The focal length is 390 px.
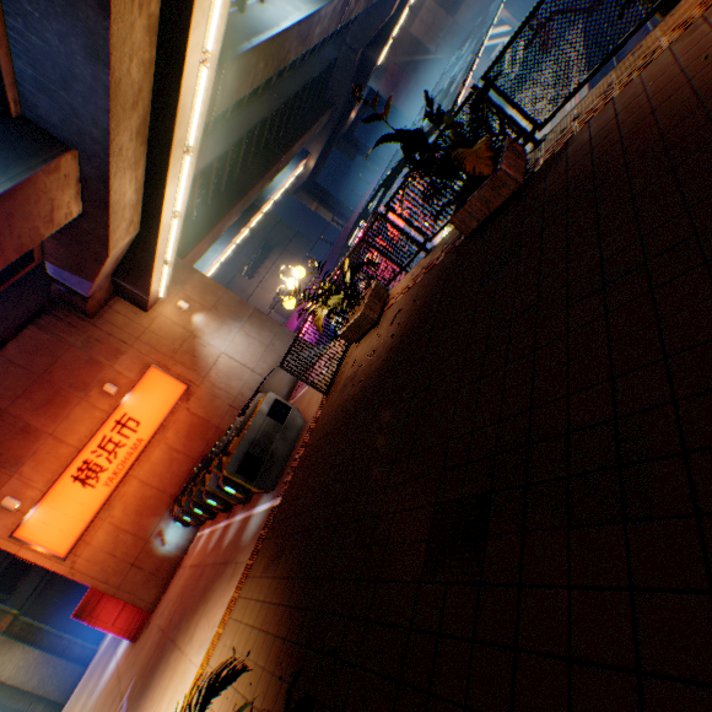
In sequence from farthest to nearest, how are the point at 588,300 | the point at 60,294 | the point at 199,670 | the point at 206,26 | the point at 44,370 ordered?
the point at 60,294 > the point at 44,370 > the point at 206,26 > the point at 199,670 > the point at 588,300

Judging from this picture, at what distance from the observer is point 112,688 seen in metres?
10.7

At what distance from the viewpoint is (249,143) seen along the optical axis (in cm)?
2624

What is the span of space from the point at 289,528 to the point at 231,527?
4291 mm

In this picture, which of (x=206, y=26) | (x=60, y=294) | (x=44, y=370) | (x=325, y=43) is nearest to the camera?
(x=206, y=26)

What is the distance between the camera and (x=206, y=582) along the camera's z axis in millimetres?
8178

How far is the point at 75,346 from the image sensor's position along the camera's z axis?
1410 centimetres

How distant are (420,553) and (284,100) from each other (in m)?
31.6

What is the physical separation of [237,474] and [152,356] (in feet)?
32.9

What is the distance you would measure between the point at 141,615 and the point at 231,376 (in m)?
8.77

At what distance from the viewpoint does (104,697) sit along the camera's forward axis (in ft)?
35.5

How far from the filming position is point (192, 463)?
47.2ft

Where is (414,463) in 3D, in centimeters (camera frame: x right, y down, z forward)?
(55, 103, 376)

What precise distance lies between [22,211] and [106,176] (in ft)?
6.38

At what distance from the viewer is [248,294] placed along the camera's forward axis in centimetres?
4909

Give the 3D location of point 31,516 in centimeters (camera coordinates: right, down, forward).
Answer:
(-973, 481, 1133)

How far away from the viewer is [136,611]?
11877mm

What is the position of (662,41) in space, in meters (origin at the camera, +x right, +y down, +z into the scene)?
(3.27, -3.36, 4.39)

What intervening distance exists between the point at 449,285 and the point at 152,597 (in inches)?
523

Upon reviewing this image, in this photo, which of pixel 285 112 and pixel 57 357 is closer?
pixel 57 357

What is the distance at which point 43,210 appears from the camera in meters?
9.11

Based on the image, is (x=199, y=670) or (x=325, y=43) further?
(x=325, y=43)
